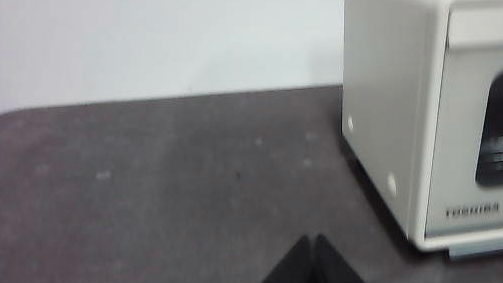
The fingertips would draw level with the cream TOSHIBA toaster oven after a forward move of 16.8cm.
In the left-right direction, the cream TOSHIBA toaster oven is displaced from the claw by 10.6cm right.
